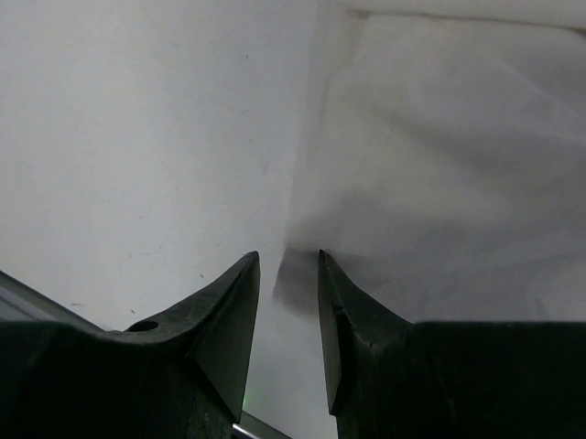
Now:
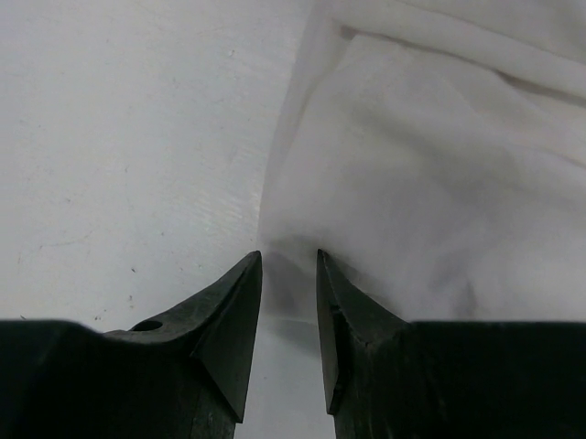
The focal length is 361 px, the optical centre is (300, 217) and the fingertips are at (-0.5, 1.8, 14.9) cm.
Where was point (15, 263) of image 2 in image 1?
[117, 269]
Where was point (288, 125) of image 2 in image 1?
[313, 129]
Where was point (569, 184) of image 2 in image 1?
out of view
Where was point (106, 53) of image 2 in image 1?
[137, 79]
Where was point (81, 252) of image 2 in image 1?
[160, 261]
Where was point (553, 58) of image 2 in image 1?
out of view
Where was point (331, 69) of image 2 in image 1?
[349, 60]
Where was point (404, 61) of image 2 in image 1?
[434, 39]
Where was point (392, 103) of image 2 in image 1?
[421, 96]
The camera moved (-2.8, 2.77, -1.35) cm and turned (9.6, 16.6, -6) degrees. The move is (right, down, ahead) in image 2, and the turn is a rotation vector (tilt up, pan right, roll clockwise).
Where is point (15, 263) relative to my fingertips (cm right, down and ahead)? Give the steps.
In image 1: (117, 269)
Lens distortion: small
With the camera's turn undone = (117, 269) rotated by (-9.6, -16.6, 6) degrees = (-65, 322)
Shift in x = -65 - 15 = -80 px
Pixels from centre = -65 - 300 = -365 px
Depth = (focal length · move right - pixels from centre · move ahead) / shift = (361 · (-2.8) - (-365) · (-1.35)) / (-80) = (-1010.8 - 492.75) / (-80) = -1503.55 / (-80) = 18.8 cm
Right of the camera ≈ -15.1 cm
Down from the camera ≈ 2.4 cm
From the fingertips = (right, down, depth) - fingertips = (-15.1, 2.4, 18.8) - (-0.5, 1.8, 14.9) = (-14.6, 0.6, 3.9) cm
Between the fingers? no
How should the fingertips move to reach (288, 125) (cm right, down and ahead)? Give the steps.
In image 1: (313, 129)
Lens distortion: small
With the camera's turn undone = (313, 129) rotated by (-9.6, -16.6, 6) degrees = (214, 186)
Shift in x = 214 - 288 = -74 px
Pixels from centre = 214 - 300 = -86 px
Depth = (focal length · move right - pixels from centre · move ahead) / shift = (361 · (-2.8) - (-86) · (-1.35)) / (-74) = (-1010.8 - 116.1) / (-74) = -1126.9 / (-74) = 15.2 cm
Right of the camera = (x - centre x) · depth / focal length = (288 - 300) · 15.2 / 361 = -0.5 cm
Down from the camera = (y - centre y) · depth / focal length = (125 - 217) · 15.2 / 361 = -3.9 cm
From the fingertips = (right, down, depth) - fingertips = (-0.5, -3.9, 15.2) - (-0.5, 1.8, 14.9) = (0.0, -5.7, 0.3) cm
Between the fingers? no
